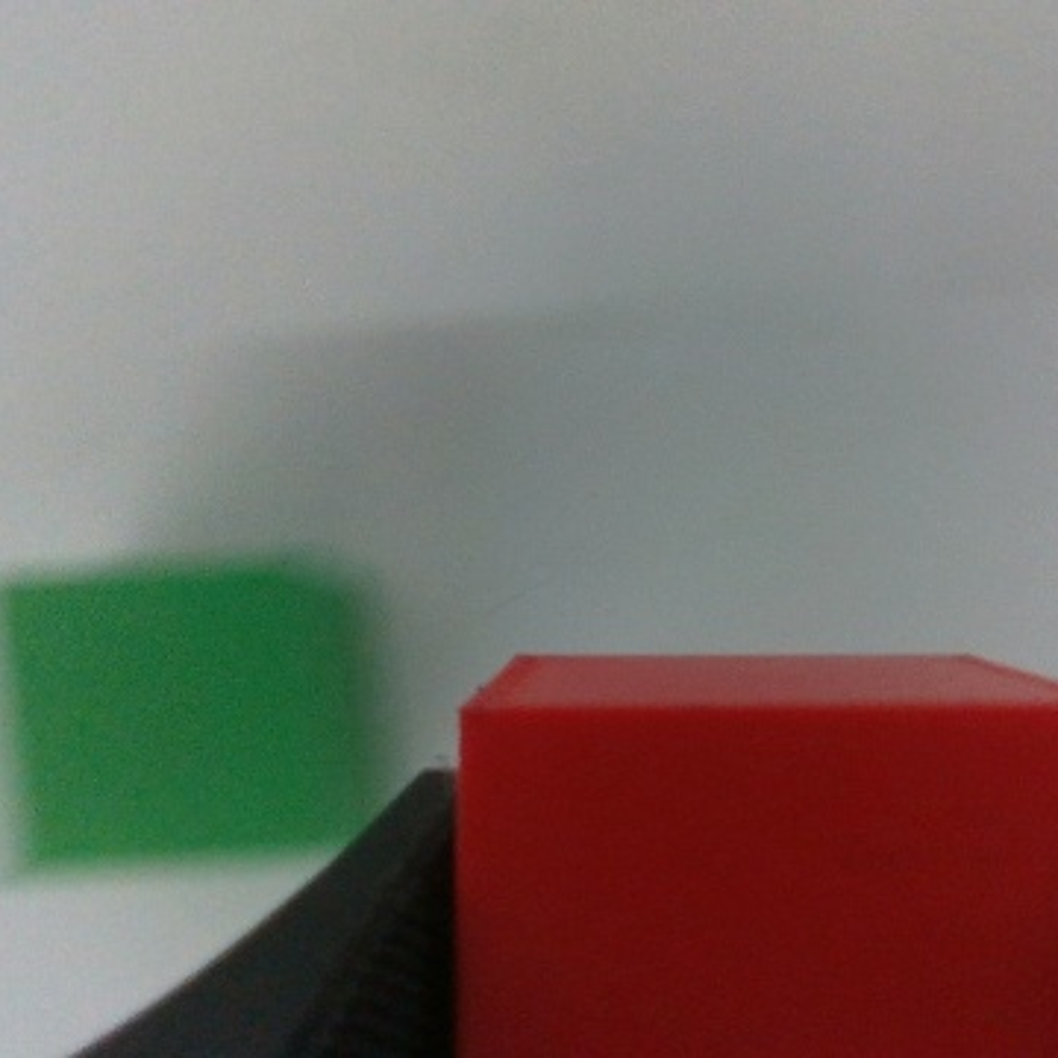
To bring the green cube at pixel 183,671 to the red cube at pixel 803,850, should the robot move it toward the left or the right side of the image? right
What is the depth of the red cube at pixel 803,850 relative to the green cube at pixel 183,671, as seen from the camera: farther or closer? closer
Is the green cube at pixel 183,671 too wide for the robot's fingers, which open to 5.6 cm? nope
